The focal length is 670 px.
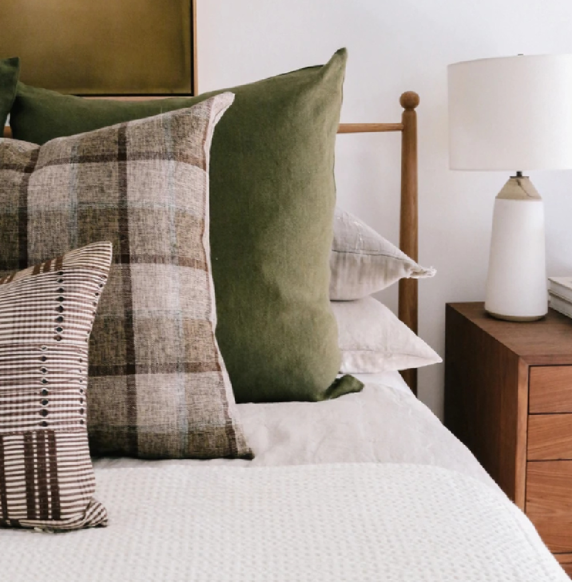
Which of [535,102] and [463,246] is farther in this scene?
[463,246]

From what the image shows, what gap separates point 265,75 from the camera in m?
1.72

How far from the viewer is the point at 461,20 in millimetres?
1728

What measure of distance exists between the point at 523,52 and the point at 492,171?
1.02 ft

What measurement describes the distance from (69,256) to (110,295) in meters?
0.11

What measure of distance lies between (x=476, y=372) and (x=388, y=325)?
38 centimetres

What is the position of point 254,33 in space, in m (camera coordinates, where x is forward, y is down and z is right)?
(1.70, -0.65, -0.08)

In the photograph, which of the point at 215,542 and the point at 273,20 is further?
the point at 273,20

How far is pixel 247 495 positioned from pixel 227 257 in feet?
1.34

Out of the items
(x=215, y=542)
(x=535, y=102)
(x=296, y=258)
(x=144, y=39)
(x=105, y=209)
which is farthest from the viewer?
(x=144, y=39)

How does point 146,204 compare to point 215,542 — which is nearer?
point 215,542

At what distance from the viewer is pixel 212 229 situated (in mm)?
1014

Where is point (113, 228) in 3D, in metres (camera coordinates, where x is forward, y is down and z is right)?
(0.83, -0.08, -0.21)

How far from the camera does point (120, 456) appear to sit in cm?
85

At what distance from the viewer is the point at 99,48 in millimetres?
1643

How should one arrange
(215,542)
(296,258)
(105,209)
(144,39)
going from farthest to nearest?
(144,39) → (296,258) → (105,209) → (215,542)

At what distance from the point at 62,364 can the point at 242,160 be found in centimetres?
49

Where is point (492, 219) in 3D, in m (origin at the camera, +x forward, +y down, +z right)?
(1.79, -0.19, 0.55)

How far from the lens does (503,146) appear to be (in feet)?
4.68

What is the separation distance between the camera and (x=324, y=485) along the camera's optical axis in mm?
713

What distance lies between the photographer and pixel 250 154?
3.40 feet

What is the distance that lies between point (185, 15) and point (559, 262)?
1.18 meters

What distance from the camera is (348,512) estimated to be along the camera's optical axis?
651 mm
